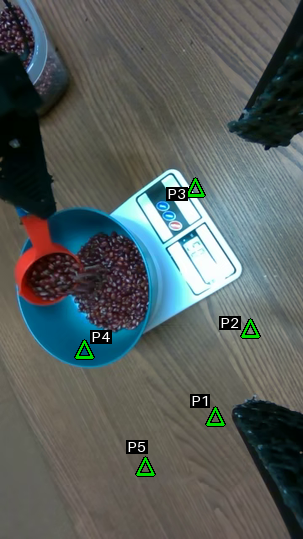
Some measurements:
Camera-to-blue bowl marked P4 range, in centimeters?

about 31.5 cm

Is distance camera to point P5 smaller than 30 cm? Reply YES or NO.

NO

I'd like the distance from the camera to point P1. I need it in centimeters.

about 34.4 cm

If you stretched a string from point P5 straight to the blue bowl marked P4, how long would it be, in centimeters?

about 21.5 cm

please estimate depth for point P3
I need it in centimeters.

about 33.5 cm

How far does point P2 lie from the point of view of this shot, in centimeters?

about 32.1 cm

